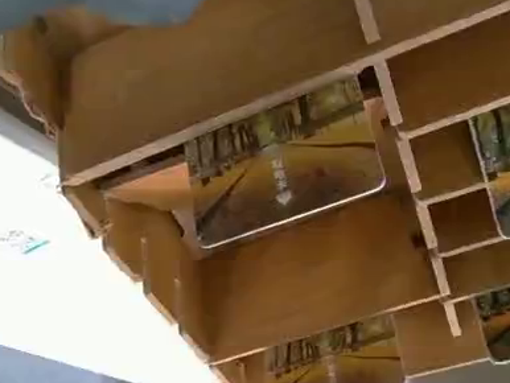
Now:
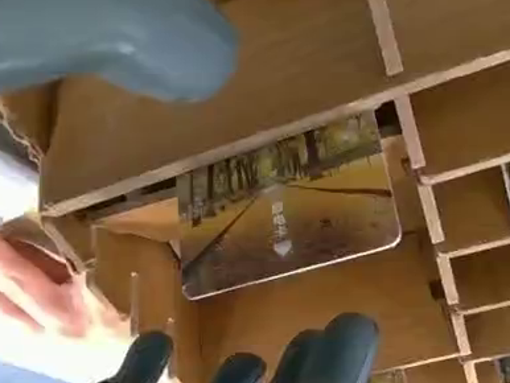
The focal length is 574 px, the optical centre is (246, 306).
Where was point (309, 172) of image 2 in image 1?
[303, 131]
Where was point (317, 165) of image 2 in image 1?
[310, 125]
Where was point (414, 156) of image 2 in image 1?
[392, 115]
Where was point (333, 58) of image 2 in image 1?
[319, 31]
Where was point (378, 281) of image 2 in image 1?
[364, 236]
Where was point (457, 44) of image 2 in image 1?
[425, 14]
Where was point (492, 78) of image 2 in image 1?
[456, 43]
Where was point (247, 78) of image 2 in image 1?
[243, 52]
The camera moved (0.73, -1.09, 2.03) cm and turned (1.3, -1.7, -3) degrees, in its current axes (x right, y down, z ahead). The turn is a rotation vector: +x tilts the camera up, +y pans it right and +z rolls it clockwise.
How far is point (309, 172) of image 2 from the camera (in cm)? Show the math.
Same point in image 1: (303, 131)
Lens distortion: small
With the camera's turn undone = (303, 131) rotated by (-1.3, 1.7, 3) degrees = (329, 148)
Shift in y = 148 - 172 = -24 px
Pixels from centre = 148 - 306 = -158 px
Depth = (focal length × move down - pixels from centre × move ahead) / shift = (574 × (-1.09) - (-158) × 2.03) / (-24) = (-625.66 - (-320.74)) / (-24) = -304.92 / (-24) = 12.7 cm
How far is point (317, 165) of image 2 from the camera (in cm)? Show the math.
Same point in image 1: (310, 125)
Lens distortion: small
With the camera's turn undone = (310, 125) rotated by (-1.3, 1.7, 3) degrees = (336, 143)
Shift in y = 143 - 165 = -22 px
Pixels from centre = 143 - 306 = -163 px
Depth = (focal length × move down - pixels from centre × move ahead) / shift = (574 × (-1.09) - (-163) × 2.03) / (-22) = (-625.66 - (-330.89)) / (-22) = -294.77 / (-22) = 13.4 cm
